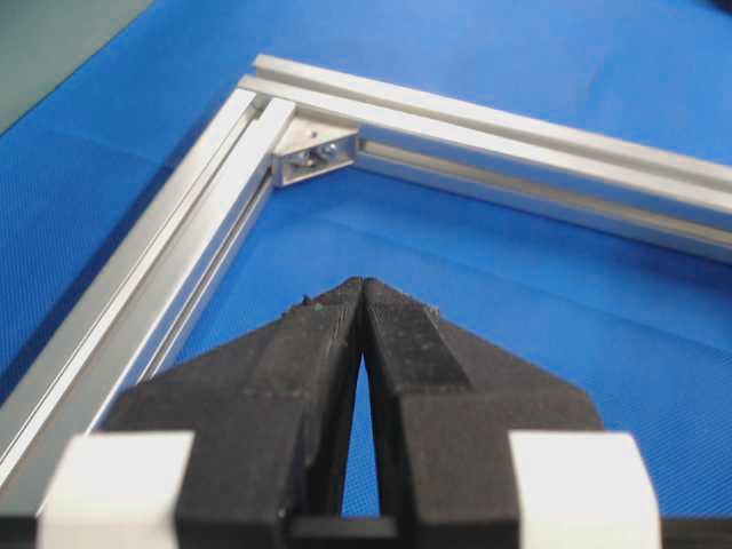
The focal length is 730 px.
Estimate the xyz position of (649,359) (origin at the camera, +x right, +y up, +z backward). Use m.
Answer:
(0.114, -0.034, -0.279)

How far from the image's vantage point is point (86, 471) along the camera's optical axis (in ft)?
0.218

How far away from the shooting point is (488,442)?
0.229ft

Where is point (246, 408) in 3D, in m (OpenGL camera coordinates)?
(-0.011, -0.014, -0.074)

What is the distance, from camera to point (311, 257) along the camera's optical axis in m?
0.302

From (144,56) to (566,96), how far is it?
0.227 meters

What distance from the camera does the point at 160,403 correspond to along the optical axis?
7.6cm

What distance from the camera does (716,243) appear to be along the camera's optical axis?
30.6 cm

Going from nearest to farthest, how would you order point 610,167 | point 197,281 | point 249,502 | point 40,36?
point 249,502, point 197,281, point 610,167, point 40,36

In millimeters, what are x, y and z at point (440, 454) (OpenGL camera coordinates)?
(8, -17, -69)

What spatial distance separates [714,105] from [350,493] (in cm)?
29.8

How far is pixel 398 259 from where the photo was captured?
1.000 feet

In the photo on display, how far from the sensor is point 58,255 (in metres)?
0.296

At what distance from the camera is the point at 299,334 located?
0.103 metres

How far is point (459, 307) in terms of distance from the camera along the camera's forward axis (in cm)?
29.0

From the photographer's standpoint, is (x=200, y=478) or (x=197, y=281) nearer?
(x=200, y=478)

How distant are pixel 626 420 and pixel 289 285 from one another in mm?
136

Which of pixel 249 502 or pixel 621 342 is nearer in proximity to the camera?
pixel 249 502

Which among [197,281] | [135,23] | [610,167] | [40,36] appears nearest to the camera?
[197,281]

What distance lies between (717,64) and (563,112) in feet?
0.378

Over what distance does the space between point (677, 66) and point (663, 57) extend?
0.010 metres

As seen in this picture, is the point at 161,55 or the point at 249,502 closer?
the point at 249,502

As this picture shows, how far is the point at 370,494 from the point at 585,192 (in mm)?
163
